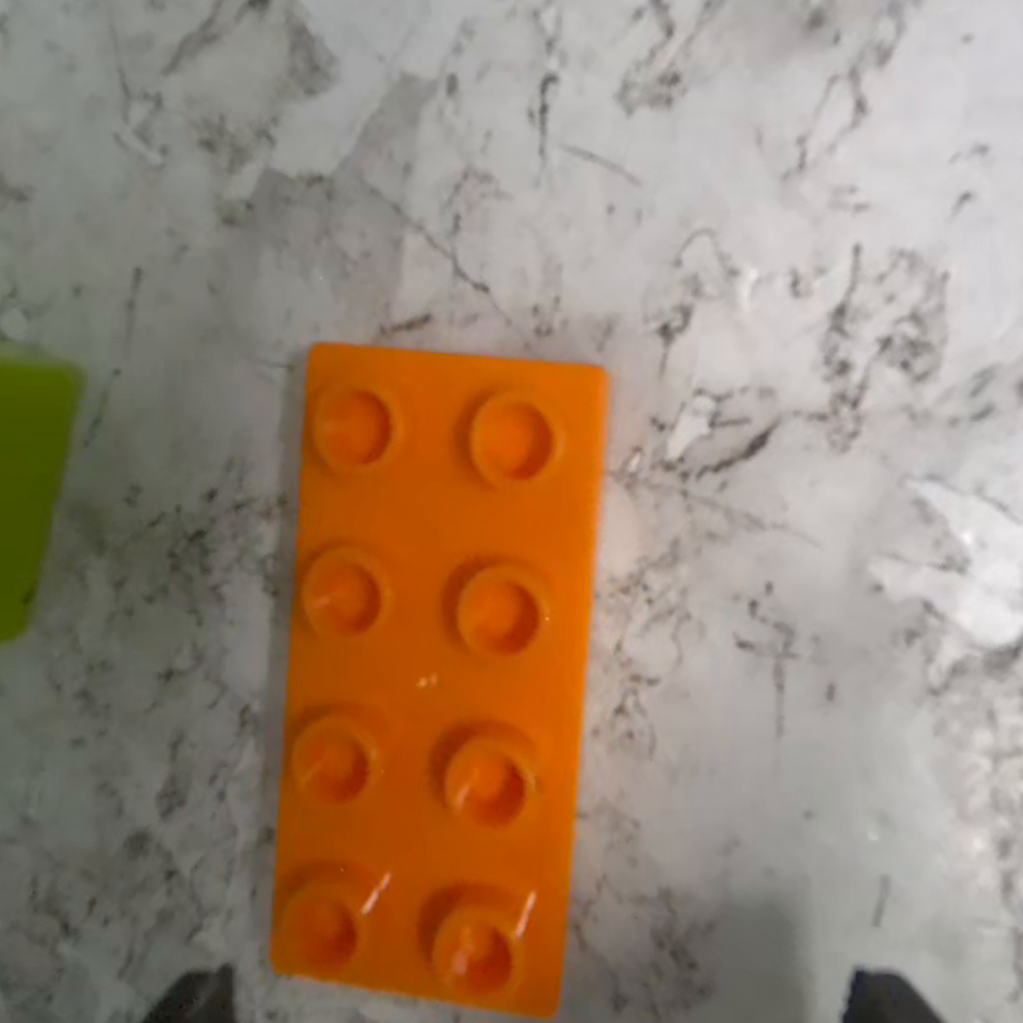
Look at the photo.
Operator: To pick up the orange brick, how wide is it across, in m?
Robot: 0.030 m
Operator: Estimate the actual length of the orange brick. (in m)
Robot: 0.061 m
